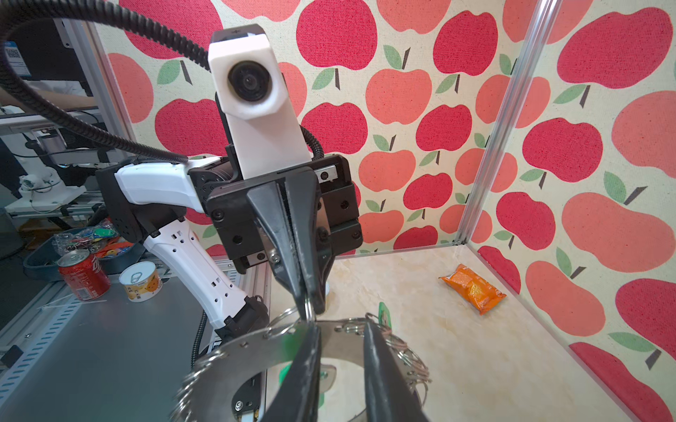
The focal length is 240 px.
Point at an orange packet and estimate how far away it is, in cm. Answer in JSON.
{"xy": [475, 289], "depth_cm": 65.7}
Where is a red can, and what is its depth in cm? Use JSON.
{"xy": [85, 277], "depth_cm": 58.1}
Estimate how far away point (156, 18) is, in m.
0.47
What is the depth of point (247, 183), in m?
0.16
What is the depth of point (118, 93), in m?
0.52
